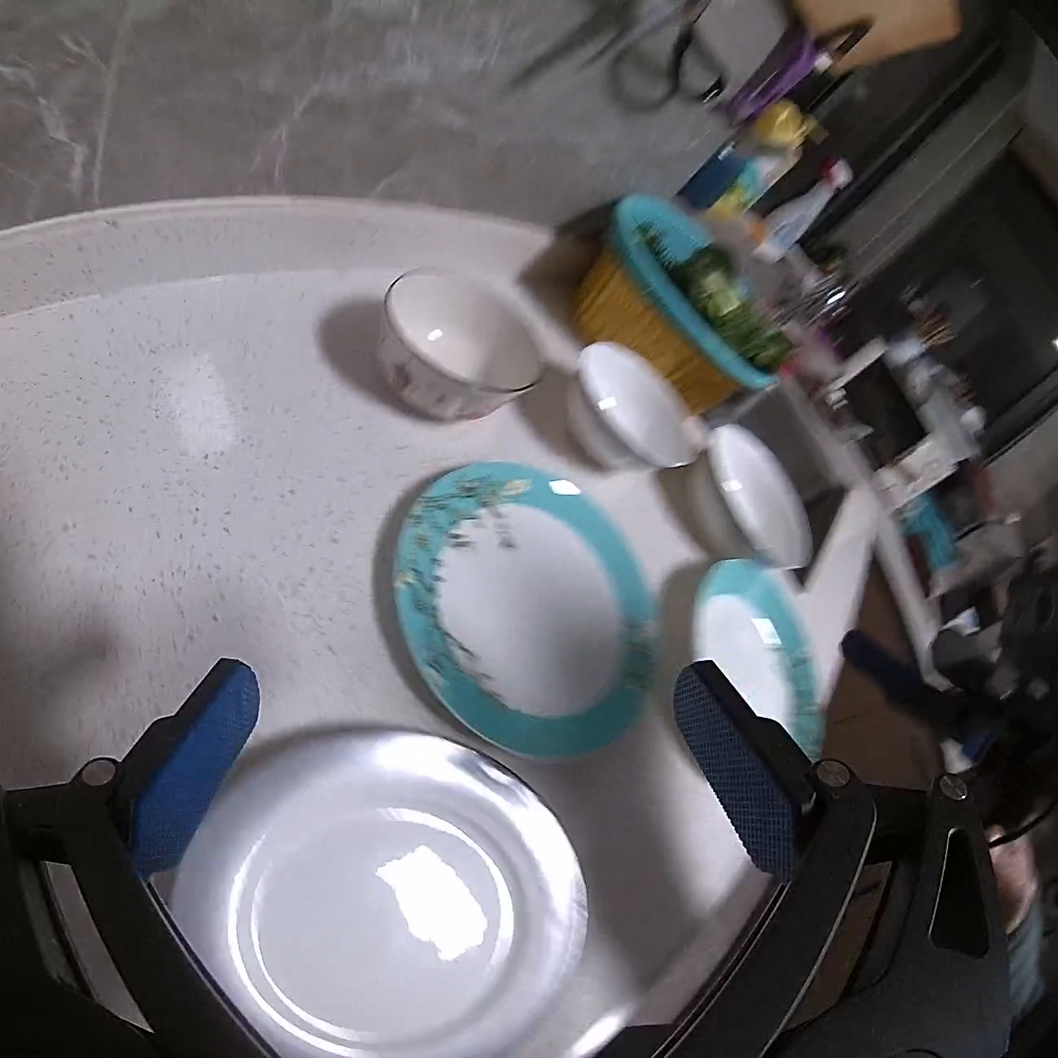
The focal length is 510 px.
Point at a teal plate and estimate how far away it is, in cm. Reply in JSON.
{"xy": [474, 490], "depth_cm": 33.1}
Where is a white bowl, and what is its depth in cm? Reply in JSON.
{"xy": [456, 351], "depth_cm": 39.2}
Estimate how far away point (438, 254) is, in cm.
43.6
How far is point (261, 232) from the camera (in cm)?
30.8
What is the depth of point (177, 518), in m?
0.243
